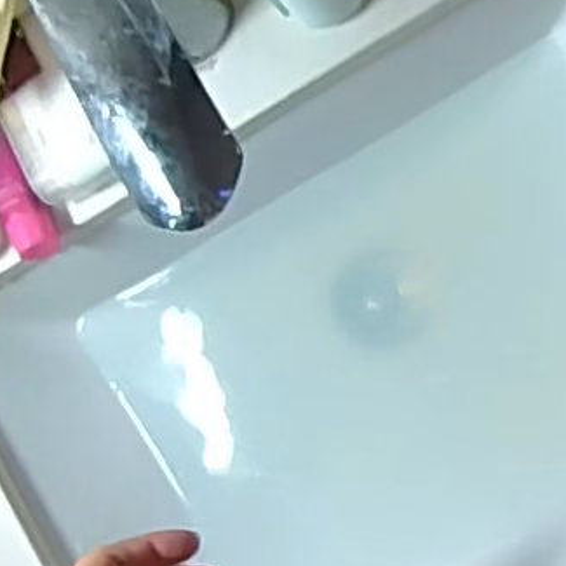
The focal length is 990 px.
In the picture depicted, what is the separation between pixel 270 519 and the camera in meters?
0.660

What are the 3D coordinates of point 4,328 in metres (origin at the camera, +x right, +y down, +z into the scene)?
(-0.168, 0.030, 0.638)

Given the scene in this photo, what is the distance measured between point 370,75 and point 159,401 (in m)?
0.252

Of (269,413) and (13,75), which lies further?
(269,413)

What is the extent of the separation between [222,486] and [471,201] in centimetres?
25.2

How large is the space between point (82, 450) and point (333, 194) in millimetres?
233

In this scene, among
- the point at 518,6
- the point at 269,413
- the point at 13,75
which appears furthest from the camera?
the point at 269,413

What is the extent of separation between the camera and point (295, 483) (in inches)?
26.25

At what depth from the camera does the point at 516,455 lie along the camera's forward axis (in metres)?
0.628

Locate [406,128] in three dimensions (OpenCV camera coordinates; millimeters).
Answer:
(82, -100, 662)

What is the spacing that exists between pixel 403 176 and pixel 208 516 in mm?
260

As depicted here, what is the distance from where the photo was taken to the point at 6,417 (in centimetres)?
63.3

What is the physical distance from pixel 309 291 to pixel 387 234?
6.6cm

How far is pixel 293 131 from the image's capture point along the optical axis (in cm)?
67.2

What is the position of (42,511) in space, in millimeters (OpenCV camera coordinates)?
(-148, 142, 627)

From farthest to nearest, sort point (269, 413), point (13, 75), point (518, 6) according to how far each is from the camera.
point (269, 413)
point (518, 6)
point (13, 75)

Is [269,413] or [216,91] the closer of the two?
[216,91]

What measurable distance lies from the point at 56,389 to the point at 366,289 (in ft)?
0.692

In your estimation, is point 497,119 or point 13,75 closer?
point 13,75

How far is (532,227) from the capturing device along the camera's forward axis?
0.638 meters

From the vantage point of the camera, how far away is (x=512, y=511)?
0.614 m

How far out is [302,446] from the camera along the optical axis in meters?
0.674

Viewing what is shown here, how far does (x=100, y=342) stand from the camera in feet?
2.173
